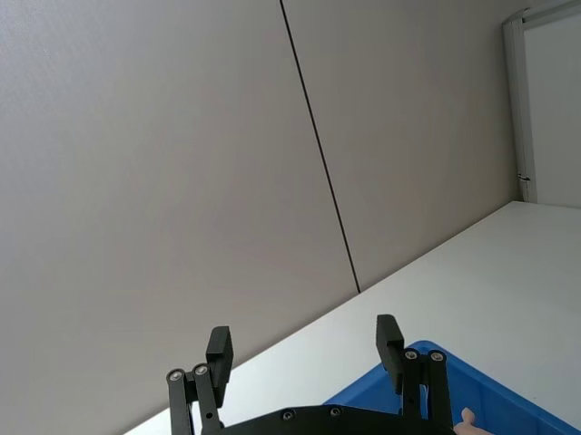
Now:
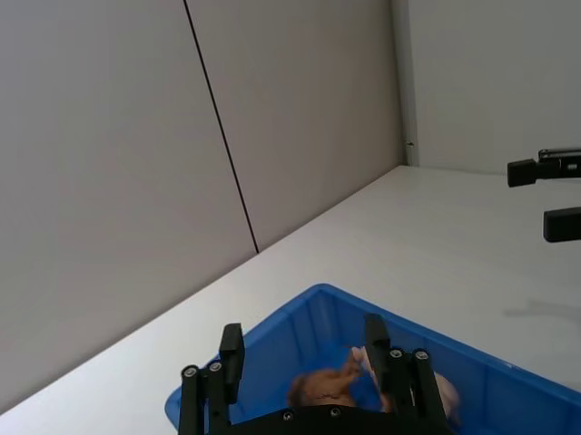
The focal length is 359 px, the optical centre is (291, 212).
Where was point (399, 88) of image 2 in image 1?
[514, 120]
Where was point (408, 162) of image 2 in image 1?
[523, 197]
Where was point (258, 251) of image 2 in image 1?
[359, 290]
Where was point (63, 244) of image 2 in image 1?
[194, 280]
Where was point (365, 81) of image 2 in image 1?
[473, 117]
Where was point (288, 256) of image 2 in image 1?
[389, 298]
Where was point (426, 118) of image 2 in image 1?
[546, 152]
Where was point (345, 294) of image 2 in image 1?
[449, 356]
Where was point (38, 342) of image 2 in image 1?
[173, 361]
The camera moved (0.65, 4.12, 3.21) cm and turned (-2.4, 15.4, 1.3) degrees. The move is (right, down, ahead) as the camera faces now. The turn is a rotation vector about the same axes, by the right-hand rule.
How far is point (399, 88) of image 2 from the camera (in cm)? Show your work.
Match in image 1: (514, 120)
Lens distortion: small
With the camera's turn undone = (514, 120) rotated by (2.4, -15.4, -1.3) degrees = (397, 112)
Parallax in y = 112 − 88 = 24 px
Pixels from centre = 112 − 212 = -100 px
Depth = (focal length × move down − pixels from centre × move ahead) ÷ parallax = (359 × 4.12 − (-100) × 3.21) ÷ 24 = (1479.08 − (-321)) ÷ 24 = 1800.08 ÷ 24 = 75.0 cm
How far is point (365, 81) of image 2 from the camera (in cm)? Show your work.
Match in image 1: (473, 117)
Lens distortion: small
With the camera's turn undone = (473, 117) rotated by (2.4, -15.4, -1.3) degrees = (363, 107)
Parallax in y = 107 − 81 = 26 px
Pixels from centre = 107 − 212 = -105 px
Depth = (focal length × move down − pixels from centre × move ahead) ÷ parallax = (359 × 4.12 − (-105) × 3.21) ÷ 26 = (1479.08 − (-337.05)) ÷ 26 = 1816.13 ÷ 26 = 69.9 cm
